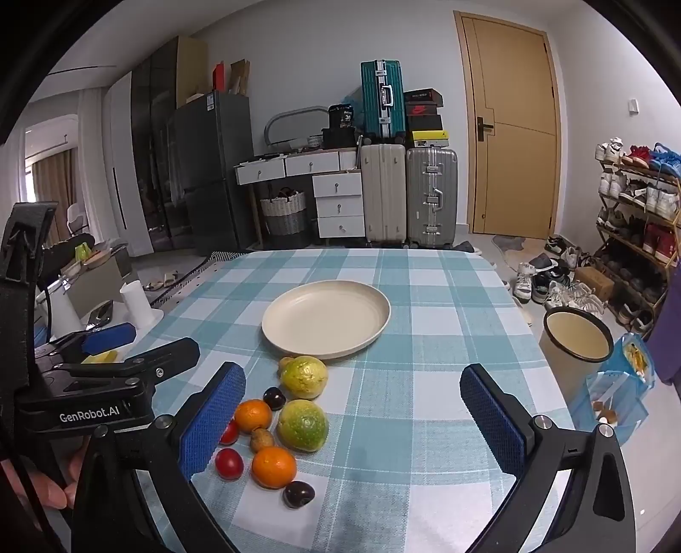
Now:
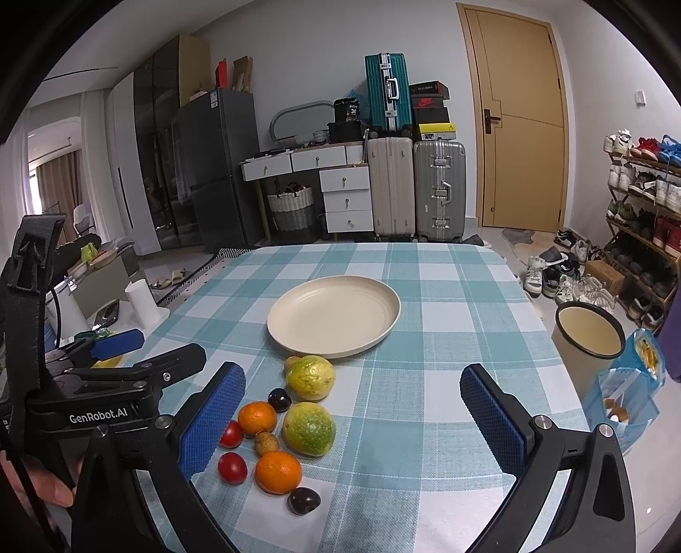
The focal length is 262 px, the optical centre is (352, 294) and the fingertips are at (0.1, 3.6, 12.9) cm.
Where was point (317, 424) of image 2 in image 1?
[311, 420]
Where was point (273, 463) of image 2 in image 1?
[268, 458]
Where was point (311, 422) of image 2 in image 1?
[306, 418]
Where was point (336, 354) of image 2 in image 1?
[329, 355]
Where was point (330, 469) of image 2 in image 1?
[323, 464]
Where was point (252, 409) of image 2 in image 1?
[248, 406]
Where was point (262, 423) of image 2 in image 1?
[258, 420]
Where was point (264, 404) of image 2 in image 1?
[260, 402]
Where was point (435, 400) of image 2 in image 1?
[424, 399]
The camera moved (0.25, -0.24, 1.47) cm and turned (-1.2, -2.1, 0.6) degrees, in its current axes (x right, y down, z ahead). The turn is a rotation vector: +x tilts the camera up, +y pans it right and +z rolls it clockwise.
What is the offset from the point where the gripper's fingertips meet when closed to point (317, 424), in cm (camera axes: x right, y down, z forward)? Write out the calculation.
In image 1: (311, 420)
Lens distortion: small
With the camera's turn undone = (311, 420) rotated by (1.2, 2.1, -0.6) degrees = (322, 413)
Shift in y = 413 - 424 = -11 px
Pixels from centre = 413 - 294 = 119 px
Depth = (focal length * move down - pixels from centre * move ahead) / shift = (262 * (-0.24) - 119 * 1.47) / (-11) = (-62.88 - 174.93) / (-11) = -237.81 / (-11) = 21.6 cm
Right of the camera: about -3.2 cm
Down from the camera: about 11.8 cm
Offset = (right, down, depth) - fingertips = (-3.2, 11.8, 21.6) - (0.1, 3.6, 12.9) = (-3.3, 8.2, 8.7) cm
Would closing now pinch that exact spot? no
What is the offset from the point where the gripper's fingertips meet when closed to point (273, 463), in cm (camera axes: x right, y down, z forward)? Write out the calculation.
In image 1: (268, 458)
Lens distortion: too large to triangulate
Depth by eye: about 18.5 cm
Right of the camera: about -6.9 cm
Down from the camera: about 14.7 cm
Offset = (right, down, depth) - fingertips = (-6.9, 14.7, 18.5) - (0.1, 3.6, 12.9) = (-7.0, 11.1, 5.6) cm
Would closing now pinch that exact spot? no
